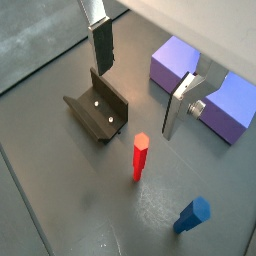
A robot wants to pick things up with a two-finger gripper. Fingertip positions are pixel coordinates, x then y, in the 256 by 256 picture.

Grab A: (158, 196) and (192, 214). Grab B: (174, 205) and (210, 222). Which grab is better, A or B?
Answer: B

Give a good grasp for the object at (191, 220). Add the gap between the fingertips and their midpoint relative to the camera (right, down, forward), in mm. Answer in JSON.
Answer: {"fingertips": [[182, 196], [203, 237]], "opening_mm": 44, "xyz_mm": [91, 90, 210]}

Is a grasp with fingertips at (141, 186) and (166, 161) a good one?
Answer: No

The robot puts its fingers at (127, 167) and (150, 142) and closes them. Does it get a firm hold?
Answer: Yes

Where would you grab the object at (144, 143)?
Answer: [[126, 151], [153, 158]]

